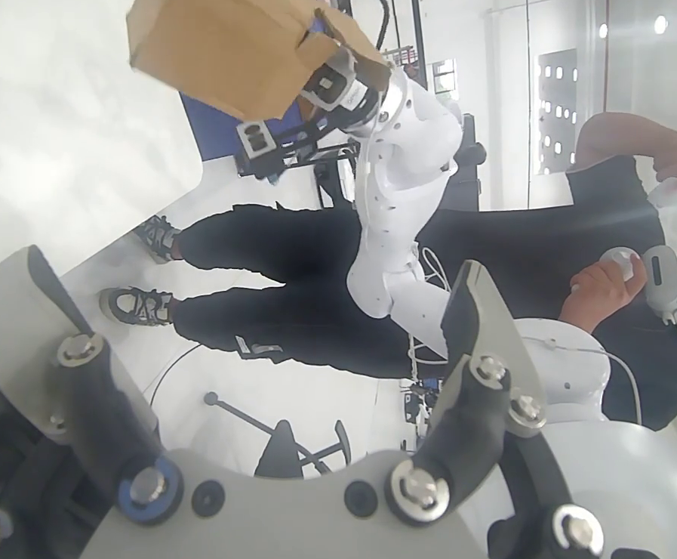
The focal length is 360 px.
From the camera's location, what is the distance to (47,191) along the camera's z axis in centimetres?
35.3

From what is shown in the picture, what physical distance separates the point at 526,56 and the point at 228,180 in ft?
21.676

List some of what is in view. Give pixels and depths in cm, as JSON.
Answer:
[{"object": "carton", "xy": [214, 39], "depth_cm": 18.7}]

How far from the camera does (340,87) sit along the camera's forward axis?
0.287 metres

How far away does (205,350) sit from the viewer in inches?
67.43

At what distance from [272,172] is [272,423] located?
2204 mm

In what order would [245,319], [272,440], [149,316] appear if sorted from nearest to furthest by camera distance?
1. [245,319]
2. [149,316]
3. [272,440]

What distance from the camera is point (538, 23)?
19.669 ft

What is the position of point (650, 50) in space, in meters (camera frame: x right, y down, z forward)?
(4.206, -3.025, 4.757)

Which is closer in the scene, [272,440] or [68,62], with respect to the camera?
[68,62]

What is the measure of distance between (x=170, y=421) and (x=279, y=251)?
3.236 ft

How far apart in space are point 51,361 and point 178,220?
5.428 ft

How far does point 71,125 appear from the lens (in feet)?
1.244

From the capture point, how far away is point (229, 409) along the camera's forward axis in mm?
1725

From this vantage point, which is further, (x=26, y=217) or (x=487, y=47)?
(x=487, y=47)

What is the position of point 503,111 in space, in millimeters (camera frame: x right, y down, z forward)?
(2977, -3029, 6605)

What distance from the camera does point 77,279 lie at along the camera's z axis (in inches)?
42.28

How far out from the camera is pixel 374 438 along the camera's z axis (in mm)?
4462
